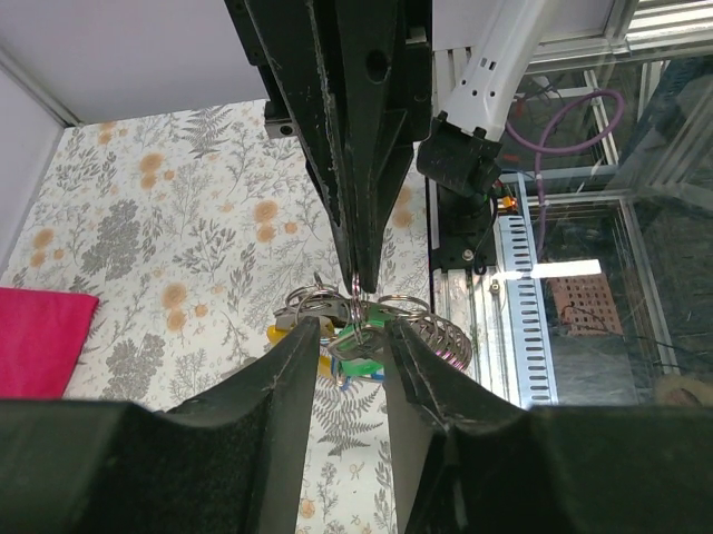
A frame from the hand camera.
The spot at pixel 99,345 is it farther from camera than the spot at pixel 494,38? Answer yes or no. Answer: yes
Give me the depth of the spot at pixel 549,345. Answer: 19.5 in
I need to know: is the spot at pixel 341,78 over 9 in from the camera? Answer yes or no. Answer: no
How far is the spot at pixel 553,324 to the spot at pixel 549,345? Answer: 1.0 in
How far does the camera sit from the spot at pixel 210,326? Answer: 23.3 in
